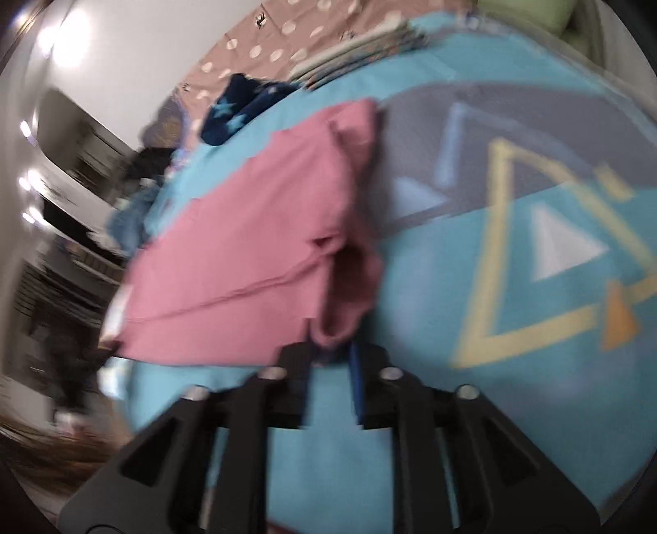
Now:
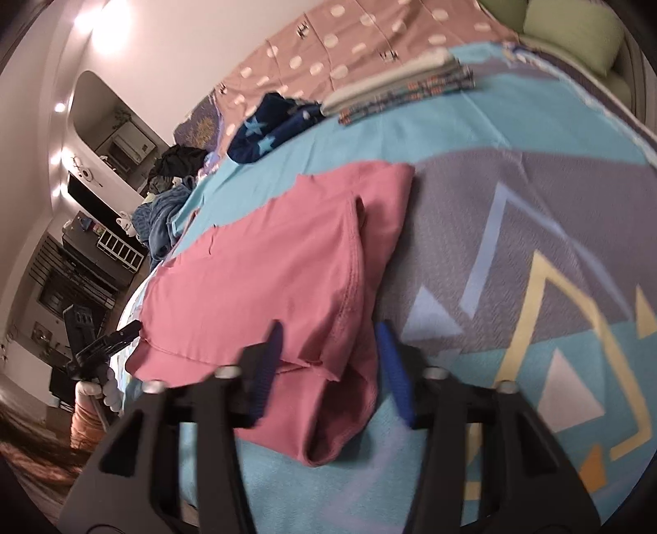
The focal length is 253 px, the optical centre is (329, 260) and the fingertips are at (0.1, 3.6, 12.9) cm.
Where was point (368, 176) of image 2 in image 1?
[338, 113]
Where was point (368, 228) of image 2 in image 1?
[345, 143]
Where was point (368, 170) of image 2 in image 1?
[337, 110]
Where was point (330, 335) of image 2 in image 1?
[327, 225]
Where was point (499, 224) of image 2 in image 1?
[460, 126]
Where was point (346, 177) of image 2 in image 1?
[319, 120]
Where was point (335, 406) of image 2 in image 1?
[342, 290]
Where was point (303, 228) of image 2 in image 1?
[284, 166]
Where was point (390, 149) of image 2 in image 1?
[356, 97]
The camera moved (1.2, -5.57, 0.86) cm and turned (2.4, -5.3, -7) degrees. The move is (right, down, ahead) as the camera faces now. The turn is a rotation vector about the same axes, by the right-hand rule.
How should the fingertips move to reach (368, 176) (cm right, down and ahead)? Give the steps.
In image 1: (338, 113)
Lens distortion: too large to triangulate
Estimated depth ≈ 20.5 cm
Right of the camera ≈ 3.3 cm
Down from the camera ≈ -7.2 cm
Offset = (right, down, depth) - fingertips = (3.3, -7.2, 20.5) - (0.1, 3.6, 12.9) = (3.2, -10.8, 7.6) cm
Is that point where the fingertips would close? no
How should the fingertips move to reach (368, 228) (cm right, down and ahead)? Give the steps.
In image 1: (345, 143)
Lens distortion: too large to triangulate
Estimated depth ≈ 16.7 cm
Right of the camera ≈ 2.7 cm
Down from the camera ≈ -2.2 cm
Offset = (right, down, depth) - fingertips = (2.7, -2.2, 16.7) - (0.1, 3.6, 12.9) = (2.6, -5.8, 3.8) cm
Is that point where the fingertips would close? no
